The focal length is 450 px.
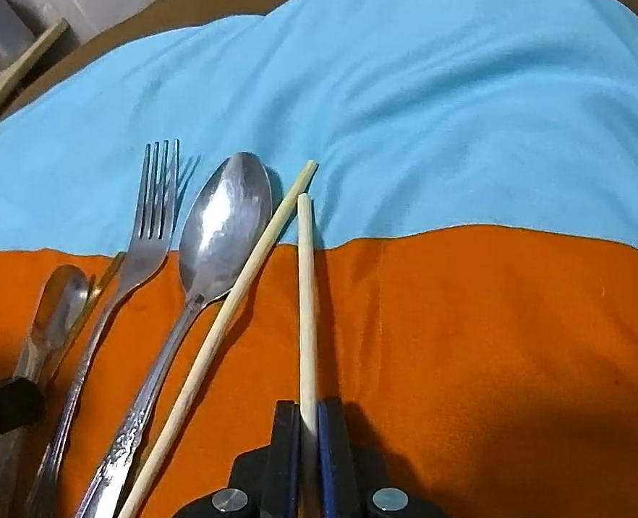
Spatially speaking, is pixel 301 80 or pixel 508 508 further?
pixel 301 80

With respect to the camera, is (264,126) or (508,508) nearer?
(508,508)

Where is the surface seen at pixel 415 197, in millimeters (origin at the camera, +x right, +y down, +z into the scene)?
(32, -21, 147)

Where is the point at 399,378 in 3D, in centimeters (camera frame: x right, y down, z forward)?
(2.2, 3.3, 11.8)

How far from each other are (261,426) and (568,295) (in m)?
0.098

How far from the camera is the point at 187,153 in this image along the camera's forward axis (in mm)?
190

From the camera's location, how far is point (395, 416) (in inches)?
4.41

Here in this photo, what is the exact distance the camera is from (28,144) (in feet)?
0.844

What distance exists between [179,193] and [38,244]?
0.324ft

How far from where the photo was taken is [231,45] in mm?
214

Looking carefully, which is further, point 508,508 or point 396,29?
point 396,29

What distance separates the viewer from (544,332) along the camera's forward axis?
0.111 m

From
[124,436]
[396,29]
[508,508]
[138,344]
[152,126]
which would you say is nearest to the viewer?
[508,508]

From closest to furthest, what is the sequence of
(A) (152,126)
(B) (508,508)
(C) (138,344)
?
1. (B) (508,508)
2. (C) (138,344)
3. (A) (152,126)

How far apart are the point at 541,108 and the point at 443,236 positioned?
0.066 m

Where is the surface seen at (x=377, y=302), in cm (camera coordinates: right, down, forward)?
(1.8, 1.3, 13.3)

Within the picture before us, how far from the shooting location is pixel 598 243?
12.2 cm

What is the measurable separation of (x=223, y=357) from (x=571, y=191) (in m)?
0.127

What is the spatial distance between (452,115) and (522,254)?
0.201 feet

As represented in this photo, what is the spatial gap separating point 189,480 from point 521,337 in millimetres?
106

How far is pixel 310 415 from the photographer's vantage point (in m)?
0.112

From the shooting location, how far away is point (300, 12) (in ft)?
0.658

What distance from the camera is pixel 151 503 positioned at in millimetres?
116
